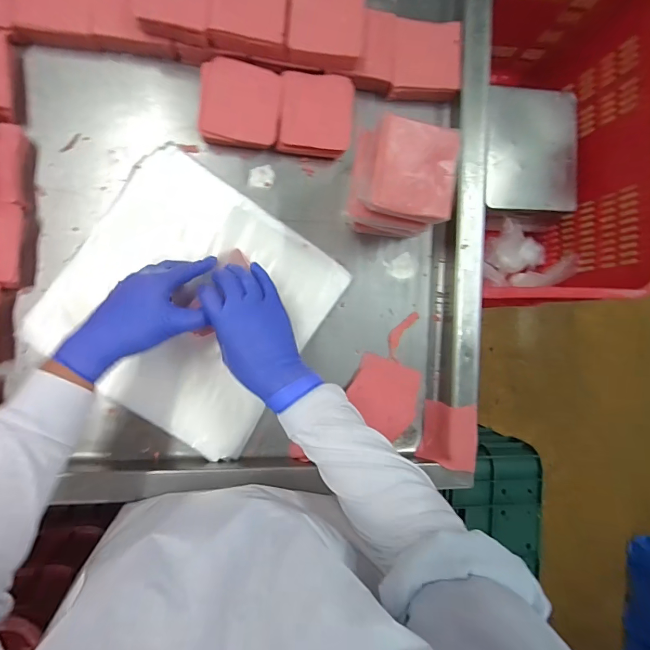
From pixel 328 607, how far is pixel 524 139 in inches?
32.35

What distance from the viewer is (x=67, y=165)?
19.70 inches

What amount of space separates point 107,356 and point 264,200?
0.286m

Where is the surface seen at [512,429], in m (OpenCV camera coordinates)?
(0.813, 0.451, 1.739)

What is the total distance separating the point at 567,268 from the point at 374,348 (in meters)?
0.528

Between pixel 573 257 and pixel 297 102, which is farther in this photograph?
pixel 573 257

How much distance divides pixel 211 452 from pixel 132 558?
24.8cm

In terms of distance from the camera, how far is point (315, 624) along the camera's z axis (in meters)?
0.211

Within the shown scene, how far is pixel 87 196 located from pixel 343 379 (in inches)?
15.98

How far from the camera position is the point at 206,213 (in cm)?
51.0

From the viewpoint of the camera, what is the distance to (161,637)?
0.209 m

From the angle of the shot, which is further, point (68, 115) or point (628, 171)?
point (628, 171)

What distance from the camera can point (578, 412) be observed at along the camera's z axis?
1617 mm

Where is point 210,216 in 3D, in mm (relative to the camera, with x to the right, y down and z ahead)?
(-145, -139, 511)

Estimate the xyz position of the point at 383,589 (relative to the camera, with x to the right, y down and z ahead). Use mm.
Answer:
(47, 212, 322)

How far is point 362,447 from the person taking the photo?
0.379 metres

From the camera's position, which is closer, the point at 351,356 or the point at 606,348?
the point at 351,356

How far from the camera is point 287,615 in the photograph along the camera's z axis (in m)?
0.219

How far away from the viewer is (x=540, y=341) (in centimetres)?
168.5

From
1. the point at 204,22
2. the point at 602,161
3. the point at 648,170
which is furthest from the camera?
the point at 602,161

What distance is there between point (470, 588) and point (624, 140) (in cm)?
79.8

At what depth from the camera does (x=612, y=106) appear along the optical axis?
739mm

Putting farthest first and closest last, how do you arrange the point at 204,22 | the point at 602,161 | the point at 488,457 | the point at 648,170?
the point at 488,457 > the point at 602,161 > the point at 648,170 > the point at 204,22
